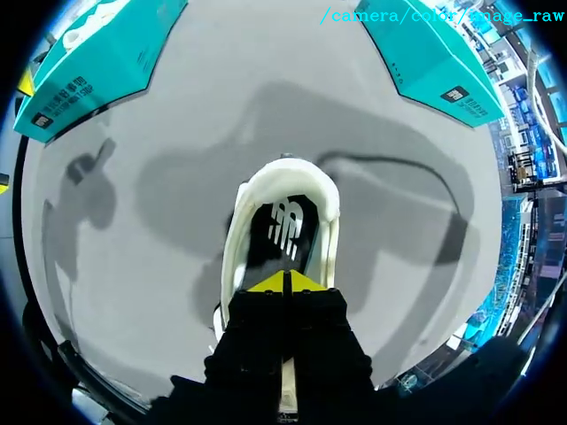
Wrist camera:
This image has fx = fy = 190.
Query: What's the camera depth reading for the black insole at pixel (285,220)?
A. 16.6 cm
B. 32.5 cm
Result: A
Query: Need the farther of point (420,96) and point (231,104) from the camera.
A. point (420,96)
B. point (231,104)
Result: A
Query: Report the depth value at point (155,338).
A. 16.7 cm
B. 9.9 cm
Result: A
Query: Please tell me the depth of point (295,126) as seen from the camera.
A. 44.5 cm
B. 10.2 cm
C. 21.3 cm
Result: C
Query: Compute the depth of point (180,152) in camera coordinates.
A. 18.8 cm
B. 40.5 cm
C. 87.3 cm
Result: A
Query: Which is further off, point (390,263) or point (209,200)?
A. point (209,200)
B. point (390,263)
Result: B
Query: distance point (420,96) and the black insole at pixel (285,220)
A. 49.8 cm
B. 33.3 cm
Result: B
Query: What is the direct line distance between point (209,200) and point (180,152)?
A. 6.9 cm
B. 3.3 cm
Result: A
